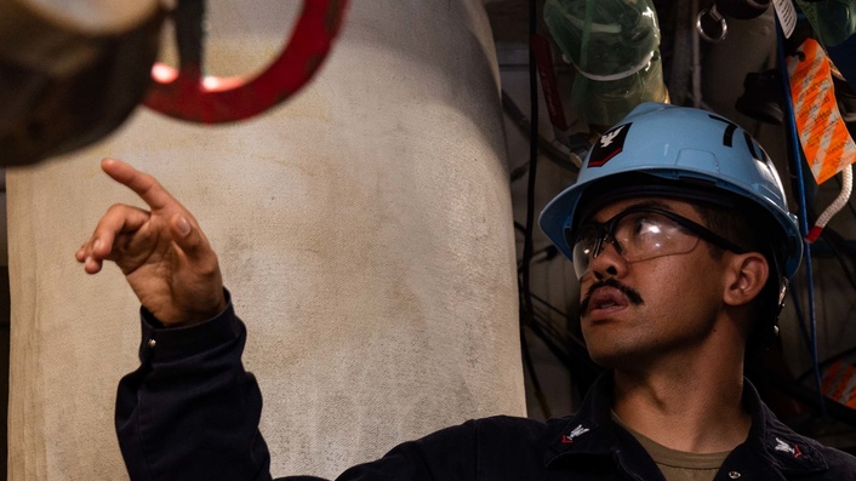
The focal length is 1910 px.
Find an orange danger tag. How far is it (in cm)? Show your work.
Position in the image: (819, 113)
Opposite edges: (803, 43), (833, 175)
Apparent size = √((833 − 803)² + (175 − 43)²) = 135 px
True size ≈ 15.3 cm
Depth = focal length × true size ÷ apparent size = 1910 × 15.3 ÷ 135 = 216.5 cm
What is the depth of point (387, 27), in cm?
200.9
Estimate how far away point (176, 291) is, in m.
1.560
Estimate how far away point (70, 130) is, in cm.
104.5
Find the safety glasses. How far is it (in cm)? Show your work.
Position in the image: (642, 236)
Opposite edges: (575, 242), (741, 247)
Apparent size = √((741 − 575)² + (247 − 242)²) = 166 px
True size ≈ 17.6 cm
Depth = focal length × true size ÷ apparent size = 1910 × 17.6 ÷ 166 = 202.5 cm
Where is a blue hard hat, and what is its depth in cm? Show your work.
Position in the image: (684, 165)
Opposite edges: (585, 160), (781, 184)
Apparent size = √((781 − 585)² + (184 − 160)²) = 197 px
True size ≈ 21.4 cm
Depth = focal length × true size ÷ apparent size = 1910 × 21.4 ÷ 197 = 207.5 cm
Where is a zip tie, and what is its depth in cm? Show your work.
Position in the image: (617, 75)
Opposite edges: (581, 75), (655, 55)
Apparent size = √((655 − 581)² + (75 − 55)²) = 77 px
True size ≈ 9.3 cm
Depth = focal length × true size ÷ apparent size = 1910 × 9.3 ÷ 77 = 230.7 cm
